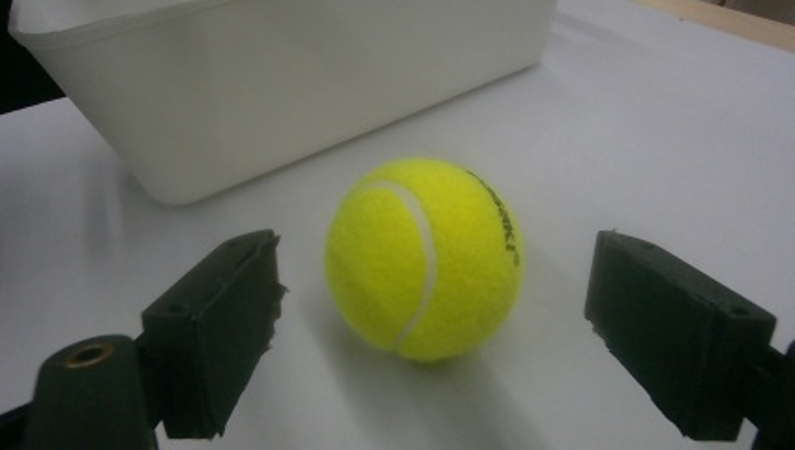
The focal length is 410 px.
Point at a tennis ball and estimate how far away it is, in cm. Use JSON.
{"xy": [426, 259], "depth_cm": 10.9}
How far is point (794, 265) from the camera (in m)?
0.166
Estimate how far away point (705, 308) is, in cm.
6.6
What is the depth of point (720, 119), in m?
0.231
